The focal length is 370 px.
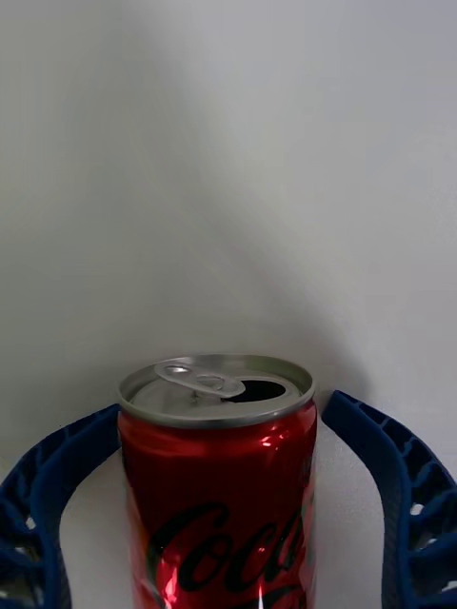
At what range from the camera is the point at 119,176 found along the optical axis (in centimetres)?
11.7

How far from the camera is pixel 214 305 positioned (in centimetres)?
12.5

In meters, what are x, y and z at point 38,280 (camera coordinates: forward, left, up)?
(0.120, 0.061, 0.008)

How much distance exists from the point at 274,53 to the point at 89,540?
0.176m

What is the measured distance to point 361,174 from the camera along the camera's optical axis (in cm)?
12.3

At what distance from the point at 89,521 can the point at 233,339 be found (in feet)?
0.273

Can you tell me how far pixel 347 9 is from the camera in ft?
0.380

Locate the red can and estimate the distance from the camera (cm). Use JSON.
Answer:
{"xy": [217, 484], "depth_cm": 7.7}

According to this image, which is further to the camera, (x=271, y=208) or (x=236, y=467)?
(x=271, y=208)

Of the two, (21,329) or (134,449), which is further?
(21,329)

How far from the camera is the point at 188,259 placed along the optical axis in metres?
0.122

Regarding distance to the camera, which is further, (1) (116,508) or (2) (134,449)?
(1) (116,508)

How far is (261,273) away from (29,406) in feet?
0.294

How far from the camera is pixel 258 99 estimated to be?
0.385ft

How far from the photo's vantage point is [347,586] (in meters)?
0.142

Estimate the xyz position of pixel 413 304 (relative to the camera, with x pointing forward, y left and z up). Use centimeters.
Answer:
(13.0, -6.5, 0.0)

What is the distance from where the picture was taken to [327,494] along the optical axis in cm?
13.7

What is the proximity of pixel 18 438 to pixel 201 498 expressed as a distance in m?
0.082
